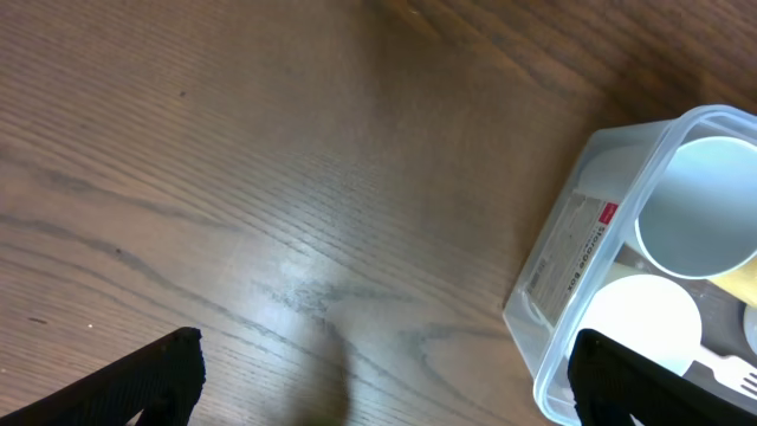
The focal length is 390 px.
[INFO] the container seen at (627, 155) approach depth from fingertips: 14cm
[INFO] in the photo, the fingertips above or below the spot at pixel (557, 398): above
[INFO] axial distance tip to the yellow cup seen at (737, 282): 11cm
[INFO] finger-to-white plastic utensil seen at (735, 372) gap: 37cm
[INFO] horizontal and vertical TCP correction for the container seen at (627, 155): right by 14cm; up by 1cm
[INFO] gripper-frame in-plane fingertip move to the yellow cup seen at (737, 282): right by 21cm; down by 6cm
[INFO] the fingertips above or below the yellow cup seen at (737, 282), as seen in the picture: below
